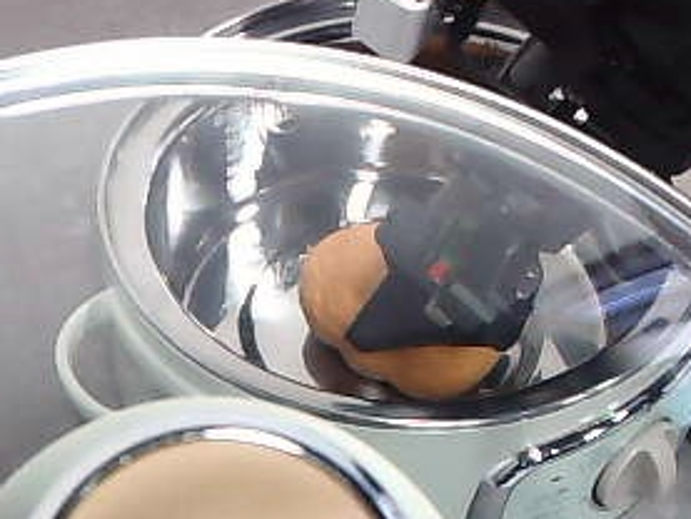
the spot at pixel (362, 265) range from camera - 411 millimetres
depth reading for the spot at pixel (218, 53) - 192 millimetres
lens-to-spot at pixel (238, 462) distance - 113 millimetres
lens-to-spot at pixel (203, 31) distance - 723 millimetres
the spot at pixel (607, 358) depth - 392 millimetres
